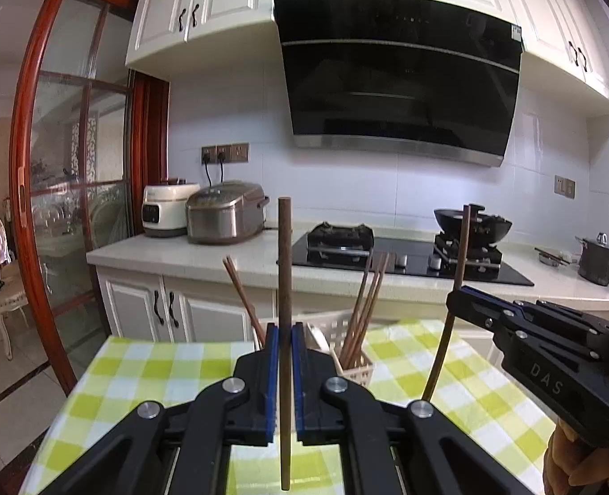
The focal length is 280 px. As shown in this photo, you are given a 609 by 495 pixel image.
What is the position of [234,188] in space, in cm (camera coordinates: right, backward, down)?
(-25.2, -96.0, -21.5)

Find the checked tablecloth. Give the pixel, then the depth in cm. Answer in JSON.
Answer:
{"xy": [144, 372], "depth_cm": 40.2}

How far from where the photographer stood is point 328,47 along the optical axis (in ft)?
2.547

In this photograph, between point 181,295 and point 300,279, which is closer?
point 300,279

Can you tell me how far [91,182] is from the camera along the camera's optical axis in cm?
96.8

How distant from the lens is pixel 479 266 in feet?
2.515

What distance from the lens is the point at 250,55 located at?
3.286ft

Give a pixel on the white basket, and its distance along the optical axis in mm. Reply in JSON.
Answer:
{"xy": [335, 326], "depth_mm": 375}

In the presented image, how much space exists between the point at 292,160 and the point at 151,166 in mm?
765

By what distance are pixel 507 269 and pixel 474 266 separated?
0.144 meters

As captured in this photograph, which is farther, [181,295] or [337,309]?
[181,295]

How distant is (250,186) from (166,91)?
84.4cm

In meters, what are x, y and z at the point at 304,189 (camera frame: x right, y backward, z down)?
(0.004, -1.219, -0.260)

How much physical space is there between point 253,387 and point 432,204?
1.217 m

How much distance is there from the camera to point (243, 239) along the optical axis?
1001 mm

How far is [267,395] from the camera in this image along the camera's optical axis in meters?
0.074

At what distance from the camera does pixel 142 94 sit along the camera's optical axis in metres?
1.120

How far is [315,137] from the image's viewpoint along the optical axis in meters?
1.051
